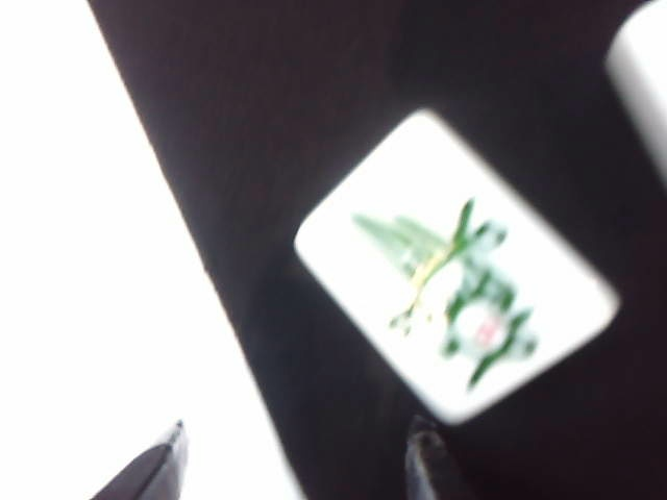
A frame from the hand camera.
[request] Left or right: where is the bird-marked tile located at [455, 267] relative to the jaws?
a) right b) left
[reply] a
